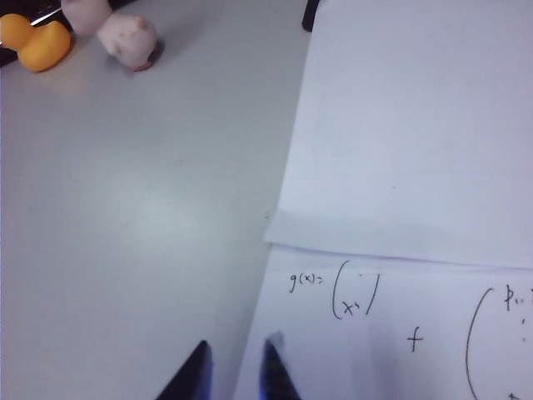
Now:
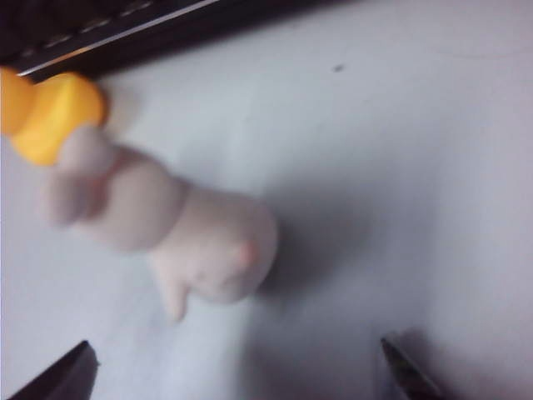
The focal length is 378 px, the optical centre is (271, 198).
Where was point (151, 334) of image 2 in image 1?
[101, 102]
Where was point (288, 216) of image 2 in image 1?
[165, 43]
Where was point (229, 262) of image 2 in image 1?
[132, 27]
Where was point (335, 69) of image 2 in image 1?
out of view
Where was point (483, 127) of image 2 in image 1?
out of view
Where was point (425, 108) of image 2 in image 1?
out of view
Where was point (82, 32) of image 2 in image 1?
out of view
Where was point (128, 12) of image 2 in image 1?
out of view
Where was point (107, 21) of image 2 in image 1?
out of view
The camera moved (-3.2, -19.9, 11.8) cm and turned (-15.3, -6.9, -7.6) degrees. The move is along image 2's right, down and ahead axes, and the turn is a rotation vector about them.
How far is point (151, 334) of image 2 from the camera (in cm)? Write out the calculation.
Match in image 1: (101, 102)
Lens distortion: small
With the camera's turn undone = (101, 102) rotated by (15.3, 6.9, 7.6) degrees = (159, -30)
Disparity in y = -30 − 334 = -364 px
Pixels from centre = -30 − 198 = -228 px
Depth = (focal length × move down − pixels from centre × move ahead) ÷ disparity = (378 × (-19.9) − (-228) × 11.8) ÷ (-364) = (-7522.2 − (-2690.4)) ÷ (-364) = -4831.8 ÷ (-364) = 13.3 cm
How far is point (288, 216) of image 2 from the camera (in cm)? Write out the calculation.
Match in image 1: (165, 43)
Lens distortion: small
With the camera's turn undone = (165, 43) rotated by (15.3, 6.9, 7.6) degrees = (231, -99)
Disparity in y = -99 − 216 = -315 px
Pixels from centre = -99 − 198 = -297 px
Depth = (focal length × move down − pixels from centre × move ahead) ÷ disparity = (378 × (-19.9) − (-297) × 11.8) ÷ (-315) = (-7522.2 − (-3504.6)) ÷ (-315) = -4017.6 ÷ (-315) = 12.8 cm
